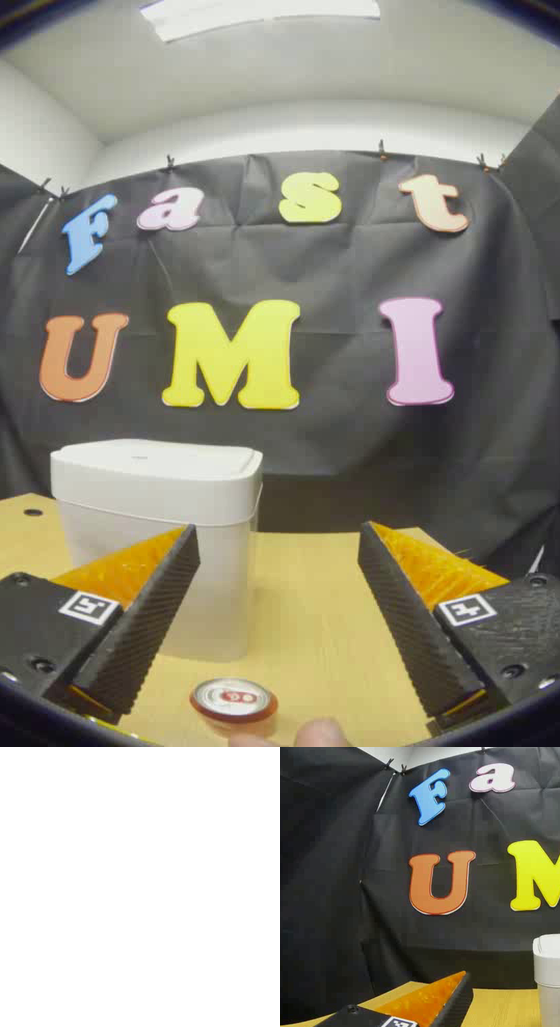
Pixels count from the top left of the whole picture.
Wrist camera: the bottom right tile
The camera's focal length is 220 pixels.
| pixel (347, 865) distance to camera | 961 mm |
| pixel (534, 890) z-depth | 670 mm |
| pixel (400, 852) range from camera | 999 mm |
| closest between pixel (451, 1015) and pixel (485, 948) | Pixel (451, 1015) |
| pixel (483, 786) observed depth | 869 mm |
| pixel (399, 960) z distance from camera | 896 mm |
